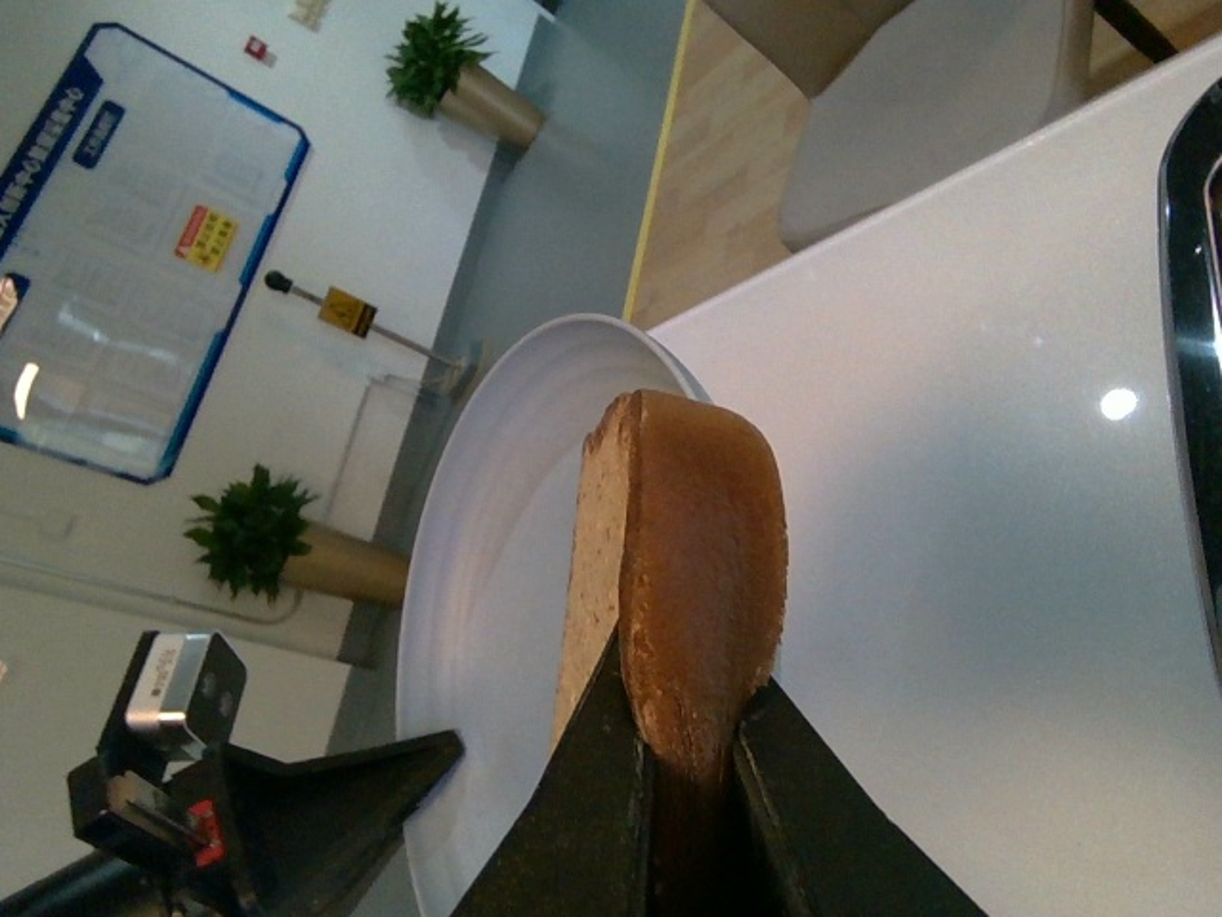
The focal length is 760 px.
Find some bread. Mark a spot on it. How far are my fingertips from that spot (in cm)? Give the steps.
Where the fingertips would meet: pixel (670, 637), depth ~ 10.0 cm
Bread: pixel (680, 553), depth ~ 8.5 cm
Ahead = object depth - fingertip depth = 8.5 - 10.0 = -1.5 cm
Right of the fingertips ~ 0.0 cm
Down from the fingertips ~ -1.3 cm
Total distance = sqrt(ahead**2 + right**2 + down**2) = sqrt((-1.5)**2 + 0.0**2 + (-1.3)**2) = 2.0 cm
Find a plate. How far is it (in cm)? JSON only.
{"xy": [482, 635], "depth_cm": 30.9}
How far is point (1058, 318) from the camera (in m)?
0.490
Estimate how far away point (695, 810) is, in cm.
7.4
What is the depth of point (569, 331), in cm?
24.6
